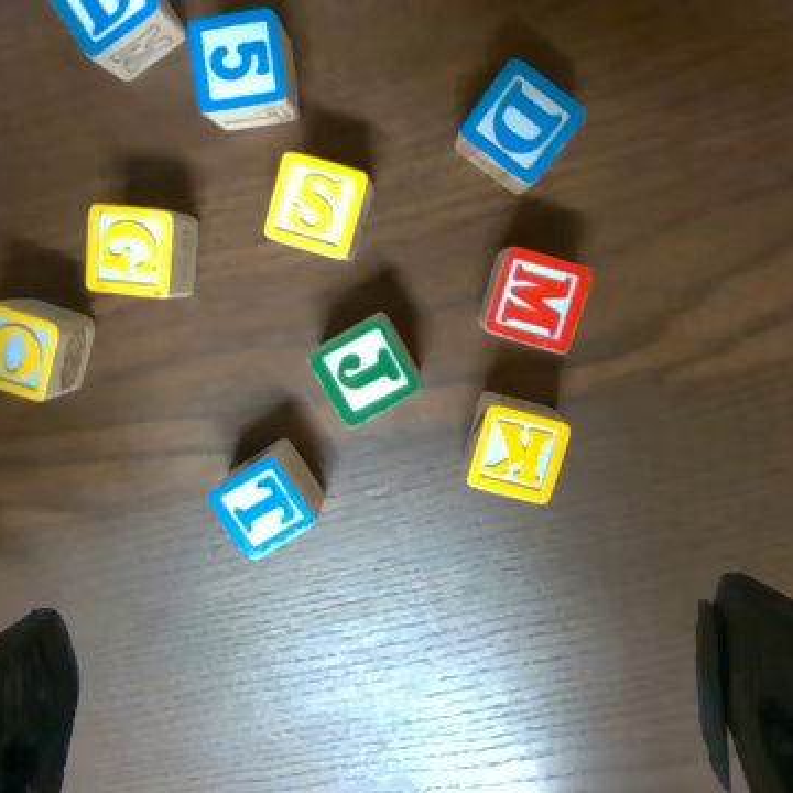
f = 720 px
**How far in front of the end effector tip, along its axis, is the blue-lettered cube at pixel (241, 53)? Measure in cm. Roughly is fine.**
~19 cm

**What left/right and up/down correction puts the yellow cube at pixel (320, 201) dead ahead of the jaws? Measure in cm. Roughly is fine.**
left 2 cm and up 3 cm

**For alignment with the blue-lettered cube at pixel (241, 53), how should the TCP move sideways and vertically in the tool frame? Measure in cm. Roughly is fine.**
left 4 cm and up 8 cm

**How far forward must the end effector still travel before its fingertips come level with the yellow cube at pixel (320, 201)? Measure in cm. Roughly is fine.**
~17 cm

